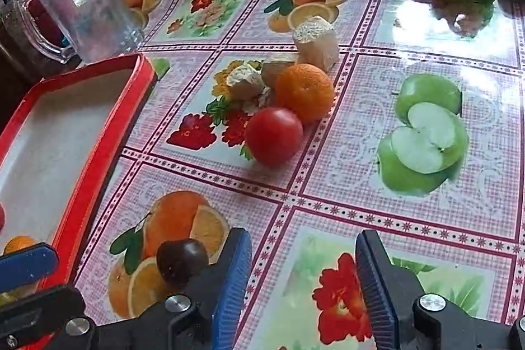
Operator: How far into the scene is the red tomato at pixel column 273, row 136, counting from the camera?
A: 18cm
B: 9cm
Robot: A: 18cm
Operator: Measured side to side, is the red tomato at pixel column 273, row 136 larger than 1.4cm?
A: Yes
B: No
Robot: A: Yes
